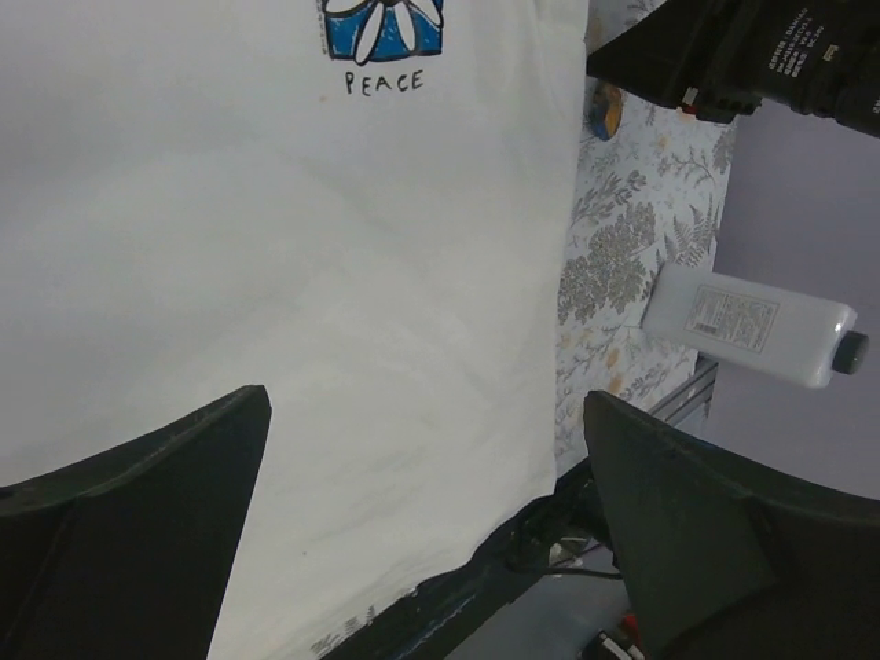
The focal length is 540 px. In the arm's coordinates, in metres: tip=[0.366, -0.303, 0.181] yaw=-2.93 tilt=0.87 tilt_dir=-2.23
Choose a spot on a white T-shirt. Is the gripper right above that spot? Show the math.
White T-shirt: pixel (300, 198)
Spot straight below the gripper: (210, 285)
Error right in the picture ≈ 0.050 m
Error up in the picture ≈ 0.037 m
Picture right, in the arm's axes = (cos(yaw), sin(yaw)) = (cos(-2.93), sin(-2.93)) = (-0.978, -0.210)
Picture up, in the arm's axes = (-sin(yaw), cos(yaw)) = (0.210, -0.978)
Move = error right * picture right + error up * picture up = 0.050 * (-0.978, -0.210) + 0.037 * (0.210, -0.978) = (-0.041, -0.047) m
Target = tip + move = (0.366, -0.303) + (-0.041, -0.047) = (0.325, -0.350) m
Distance to move = sqrt((-0.041)^2 + (-0.047)^2) = 0.062 m
Lined up (within 0.02 m)? 0.062 >= 0.02, so no
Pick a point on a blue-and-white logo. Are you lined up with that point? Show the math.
Blue-and-white logo: pixel (367, 30)
Spot straight below the gripper: (210, 285)
Error right in the picture ≈ 0.091 m
Error up in the picture ≈ 0.116 m
Picture right, in the arm's axes = (cos(yaw), sin(yaw)) = (cos(-2.93), sin(-2.93)) = (-0.978, -0.210)
Picture up, in the arm's axes = (-sin(yaw), cos(yaw)) = (0.210, -0.978)
Move = error right * picture right + error up * picture up = 0.091 * (-0.978, -0.210) + 0.116 * (0.210, -0.978) = (-0.065, -0.133) m
Target = tip + move = (0.366, -0.303) + (-0.065, -0.133) = (0.301, -0.436) m
Distance to move = sqrt((-0.065)^2 + (-0.133)^2) = 0.148 m
Lined up (within 0.02 m)? 0.148 >= 0.02, so no
